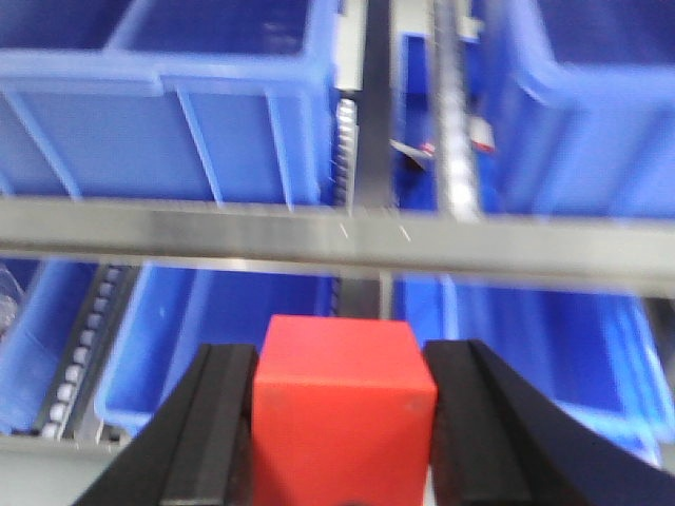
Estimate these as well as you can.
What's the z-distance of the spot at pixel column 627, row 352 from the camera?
About 799 millimeters.
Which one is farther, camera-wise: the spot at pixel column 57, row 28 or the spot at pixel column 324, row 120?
The spot at pixel column 57, row 28.
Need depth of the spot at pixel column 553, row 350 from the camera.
About 923 millimeters.
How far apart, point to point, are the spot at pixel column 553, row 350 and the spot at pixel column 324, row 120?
About 674 millimeters.
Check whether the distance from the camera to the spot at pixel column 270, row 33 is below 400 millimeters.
No.
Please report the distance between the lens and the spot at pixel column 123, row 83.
About 398 millimeters.
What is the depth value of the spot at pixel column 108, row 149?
About 473 millimeters.
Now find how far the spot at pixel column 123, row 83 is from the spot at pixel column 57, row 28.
About 317 millimeters.
